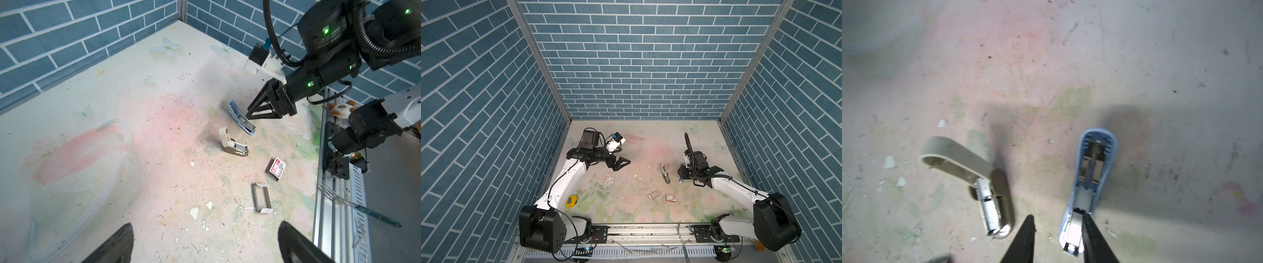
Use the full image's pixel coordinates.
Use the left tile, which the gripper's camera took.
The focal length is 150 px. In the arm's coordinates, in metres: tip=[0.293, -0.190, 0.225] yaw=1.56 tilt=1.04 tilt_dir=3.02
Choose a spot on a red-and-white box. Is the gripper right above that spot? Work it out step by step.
Red-and-white box: pixel (274, 173)
Spot straight below the gripper: (182, 239)
Offset right in the picture ≈ 0.218 m
Offset up in the picture ≈ 0.128 m
Picture right, in the arm's axes = (cos(yaw), sin(yaw)) = (cos(1.56), sin(1.56)) = (0.011, 1.000)
Picture up, in the arm's axes = (-sin(yaw), cos(yaw)) = (-1.000, 0.011)
Move = offset right · picture right + offset up · picture up = 0.218 · (0.011, 1.000) + 0.128 · (-1.000, 0.011) = (-0.126, 0.219) m
New position = tip + move = (0.293, -0.190) + (-0.126, 0.219) = (0.167, 0.029) m
Length of the move = √((-0.126)² + 0.219²) = 0.253 m
Lined up (within 0.02 m)? 0.253 ≥ 0.02, so no
